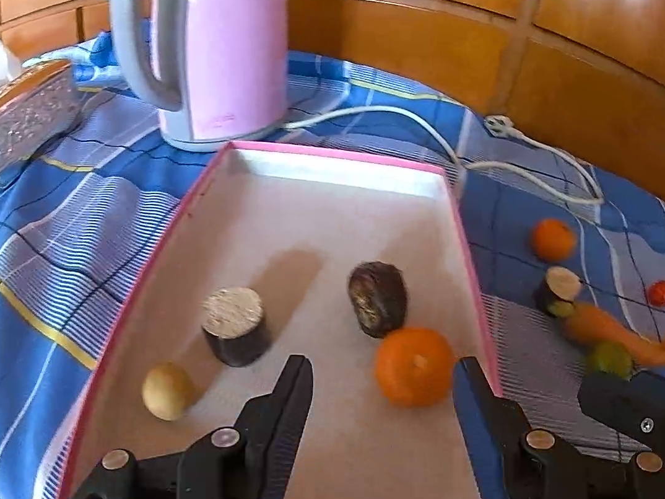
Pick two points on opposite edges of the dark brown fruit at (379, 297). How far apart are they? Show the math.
Actual size ≈ 2.9 cm
Endpoints: (352, 307), (406, 289)
Apparent size = sqrt((406 - 352)^2 + (307 - 289)^2) = 57 px
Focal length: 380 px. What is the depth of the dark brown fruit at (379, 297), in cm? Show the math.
Distance = focal length * actual size / apparent size = 380 * 2.9 / 57 = 19.3 cm
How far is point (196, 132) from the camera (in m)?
0.312
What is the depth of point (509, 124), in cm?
47.0
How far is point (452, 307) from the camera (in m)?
0.237
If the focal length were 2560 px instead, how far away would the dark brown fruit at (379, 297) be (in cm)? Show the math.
Distance = focal length * actual size / apparent size = 2560 * 2.9 / 57 = 130.2 cm
